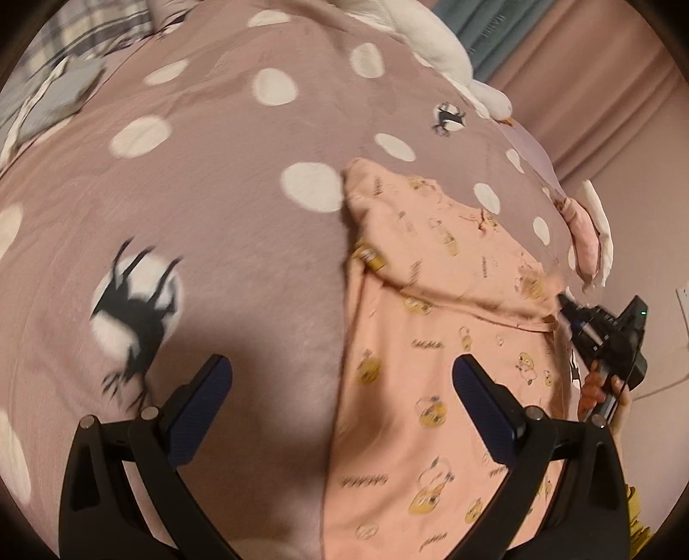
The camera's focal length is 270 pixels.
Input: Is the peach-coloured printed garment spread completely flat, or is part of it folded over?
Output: Part of it is folded over on top of the rest.
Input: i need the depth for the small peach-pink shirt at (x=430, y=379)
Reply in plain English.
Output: The small peach-pink shirt at (x=430, y=379) sits about 193 mm away.
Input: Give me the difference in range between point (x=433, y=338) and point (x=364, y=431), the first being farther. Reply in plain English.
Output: Point (x=433, y=338) is 61 mm farther back.
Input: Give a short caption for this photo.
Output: Folding a peach garment on a spotted bed
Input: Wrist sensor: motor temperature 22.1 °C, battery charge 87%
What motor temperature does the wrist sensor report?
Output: 22.1 °C
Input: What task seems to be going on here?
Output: Someone seems to be folding a piece of clothing on a bed using hand-held grippers.
